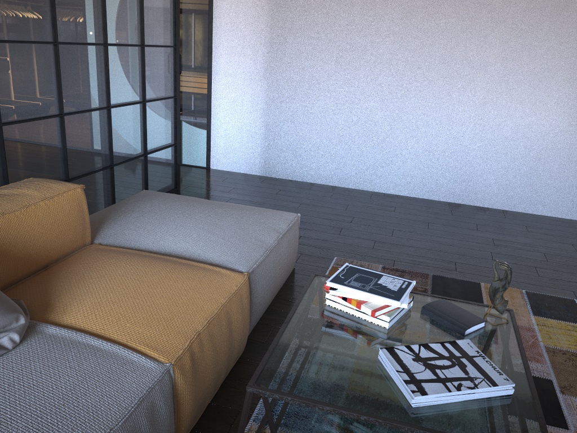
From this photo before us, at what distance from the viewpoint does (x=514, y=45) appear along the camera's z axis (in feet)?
13.4

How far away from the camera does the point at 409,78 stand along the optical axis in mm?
4383

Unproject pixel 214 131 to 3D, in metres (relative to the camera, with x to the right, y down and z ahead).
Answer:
(-0.75, -0.89, 5.04)

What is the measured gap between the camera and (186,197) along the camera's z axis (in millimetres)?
2952

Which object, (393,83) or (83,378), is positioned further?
(393,83)

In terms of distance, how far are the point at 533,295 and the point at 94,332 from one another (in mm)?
2406

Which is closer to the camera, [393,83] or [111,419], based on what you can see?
[111,419]

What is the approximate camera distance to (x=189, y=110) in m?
5.08

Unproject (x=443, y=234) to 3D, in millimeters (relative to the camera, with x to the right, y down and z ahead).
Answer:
(1171, 109, 3770)

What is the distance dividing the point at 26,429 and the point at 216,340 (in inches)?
27.5

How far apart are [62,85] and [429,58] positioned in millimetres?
2971

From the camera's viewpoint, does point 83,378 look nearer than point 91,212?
Yes

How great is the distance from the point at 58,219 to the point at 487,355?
1.67m

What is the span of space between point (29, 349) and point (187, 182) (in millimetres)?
3323

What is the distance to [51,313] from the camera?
1.61m

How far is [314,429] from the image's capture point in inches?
58.4

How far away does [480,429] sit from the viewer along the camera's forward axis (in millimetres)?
1232

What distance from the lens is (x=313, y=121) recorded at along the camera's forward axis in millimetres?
4736

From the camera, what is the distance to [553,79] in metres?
4.08

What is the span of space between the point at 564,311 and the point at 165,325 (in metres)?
2.19

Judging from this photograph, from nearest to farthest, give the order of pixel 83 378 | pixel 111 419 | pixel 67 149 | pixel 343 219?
pixel 111 419 < pixel 83 378 < pixel 67 149 < pixel 343 219

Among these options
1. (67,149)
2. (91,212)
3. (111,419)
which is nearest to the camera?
(111,419)

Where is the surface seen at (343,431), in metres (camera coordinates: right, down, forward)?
(0.16, 0.63, 1.49)
